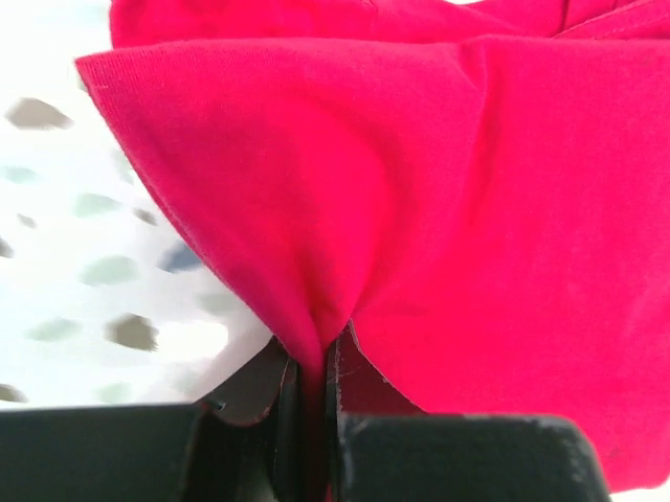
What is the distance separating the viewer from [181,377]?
171 millimetres

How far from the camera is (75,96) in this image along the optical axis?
14.6 centimetres

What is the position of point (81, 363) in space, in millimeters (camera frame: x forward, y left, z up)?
(164, 106, -44)

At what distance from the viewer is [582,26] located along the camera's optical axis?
151 millimetres

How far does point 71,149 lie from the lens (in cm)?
14.9

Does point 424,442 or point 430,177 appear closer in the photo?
point 424,442

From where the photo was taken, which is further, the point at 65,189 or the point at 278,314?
the point at 65,189

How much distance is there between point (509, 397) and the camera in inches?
6.45

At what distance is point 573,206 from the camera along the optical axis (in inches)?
5.95

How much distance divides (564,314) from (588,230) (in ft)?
0.11

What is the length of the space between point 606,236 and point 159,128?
0.16m

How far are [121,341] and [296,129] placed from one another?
0.12 meters

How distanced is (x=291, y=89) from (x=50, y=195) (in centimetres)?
10.6

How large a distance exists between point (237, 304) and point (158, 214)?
0.05m

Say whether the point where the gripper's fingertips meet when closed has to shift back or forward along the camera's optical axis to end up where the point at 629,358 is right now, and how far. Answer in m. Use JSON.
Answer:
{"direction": "forward", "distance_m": 0.020}

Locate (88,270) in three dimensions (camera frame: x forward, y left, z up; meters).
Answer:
(0.157, 0.099, -0.006)

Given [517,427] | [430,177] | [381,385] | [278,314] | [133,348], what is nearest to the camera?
[517,427]

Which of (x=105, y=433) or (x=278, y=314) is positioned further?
(x=278, y=314)

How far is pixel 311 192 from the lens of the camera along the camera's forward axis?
11.7 centimetres

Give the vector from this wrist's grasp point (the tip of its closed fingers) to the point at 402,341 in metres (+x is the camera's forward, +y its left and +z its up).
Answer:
(0.006, -0.031, -0.008)

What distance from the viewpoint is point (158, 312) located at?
165mm

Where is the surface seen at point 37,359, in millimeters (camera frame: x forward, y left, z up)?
(161, 121, -42)

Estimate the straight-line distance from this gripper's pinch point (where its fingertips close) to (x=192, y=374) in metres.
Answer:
0.07

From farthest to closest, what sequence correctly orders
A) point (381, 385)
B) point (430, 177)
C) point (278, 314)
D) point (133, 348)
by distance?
point (133, 348) → point (430, 177) → point (278, 314) → point (381, 385)

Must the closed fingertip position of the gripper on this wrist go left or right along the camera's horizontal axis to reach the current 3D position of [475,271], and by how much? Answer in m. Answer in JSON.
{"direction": "right", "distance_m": 0.057}

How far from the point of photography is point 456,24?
0.468ft

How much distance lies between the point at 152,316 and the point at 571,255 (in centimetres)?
16.6
